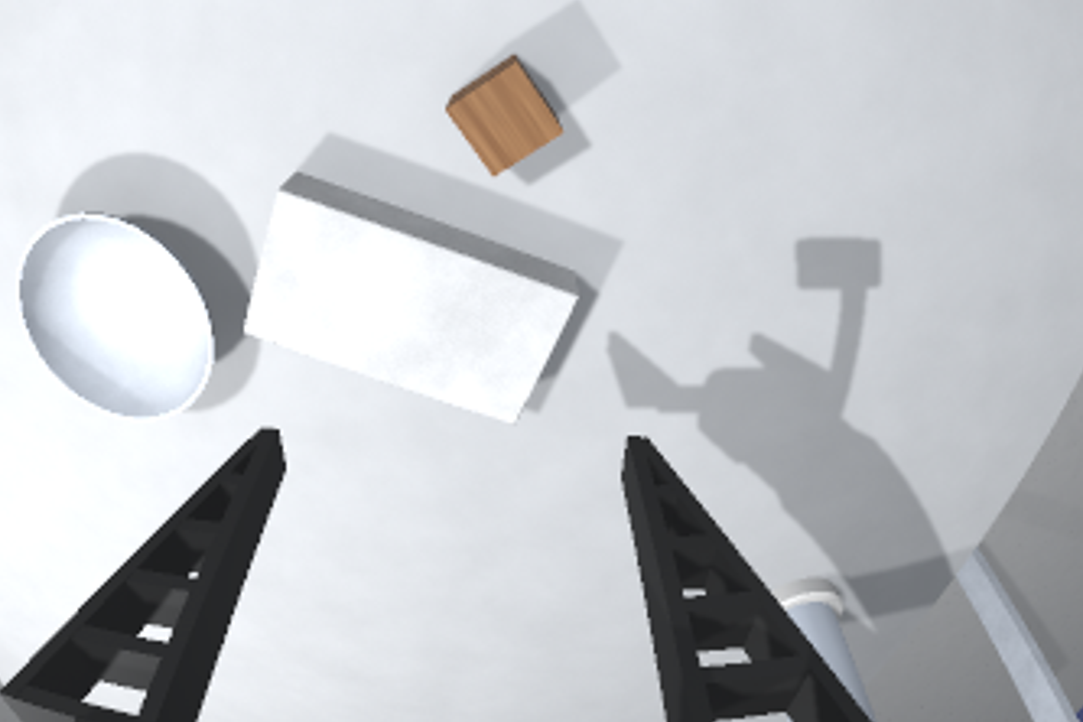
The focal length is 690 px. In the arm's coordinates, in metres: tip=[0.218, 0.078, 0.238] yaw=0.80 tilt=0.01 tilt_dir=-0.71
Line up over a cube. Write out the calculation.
Cube: pixel (505, 115)
Where the gripper would land: (480, 161)
Offset right in the picture ~ 0.013 m
Offset up in the picture ~ 0.034 m
Picture right, in the arm's axes = (cos(yaw), sin(yaw)) = (cos(0.80), sin(0.80)) = (0.697, 0.717)
Picture up, in the arm's axes = (-sin(yaw), cos(yaw)) = (-0.717, 0.697)
Move = offset right * picture right + offset up * picture up = 0.013 * (0.697, 0.717) + 0.034 * (-0.717, 0.697) = (-0.015, 0.033) m
Goal = tip + move = (0.218, 0.078) + (-0.015, 0.033) = (0.203, 0.111) m
Distance to move = sqrt((-0.015)**2 + 0.033**2) = 0.036 m
Lined up before moving (within 0.02 m)? 0.036 >= 0.02, so no
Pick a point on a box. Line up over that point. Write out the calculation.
Box: pixel (408, 297)
Where the gripper would land: (480, 161)
Offset right in the picture ~ -0.038 m
Offset up in the picture ~ -0.067 m
Picture right, in the arm's axes = (cos(yaw), sin(yaw)) = (cos(0.80), sin(0.80)) = (0.697, 0.717)
Picture up, in the arm's axes = (-sin(yaw), cos(yaw)) = (-0.717, 0.697)
Move = offset right * picture right + offset up * picture up = -0.038 * (0.697, 0.717) + (-0.067) * (-0.717, 0.697) = (0.022, -0.074) m
Goal = tip + move = (0.218, 0.078) + (0.022, -0.074) = (0.240, 0.004) m
Distance to move = sqrt(0.022**2 + (-0.074)**2) = 0.077 m
Lined up before moving (within 0.02 m)? 0.077 >= 0.02, so no
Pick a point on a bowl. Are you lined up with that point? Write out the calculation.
Bowl: pixel (115, 317)
Where the gripper would land: (480, 161)
Offset right in the picture ~ -0.248 m
Offset up in the picture ~ -0.100 m
Picture right, in the arm's axes = (cos(yaw), sin(yaw)) = (cos(0.80), sin(0.80)) = (0.697, 0.717)
Picture up, in the arm's axes = (-sin(yaw), cos(yaw)) = (-0.717, 0.697)
Move = offset right * picture right + offset up * picture up = -0.248 * (0.697, 0.717) + (-0.100) * (-0.717, 0.697) = (-0.101, -0.248) m
Goal = tip + move = (0.218, 0.078) + (-0.101, -0.248) = (0.117, -0.170) m
Distance to move = sqrt((-0.101)**2 + (-0.248)**2) = 0.268 m
Lined up (within 0.02 m)? 0.268 >= 0.02, so no
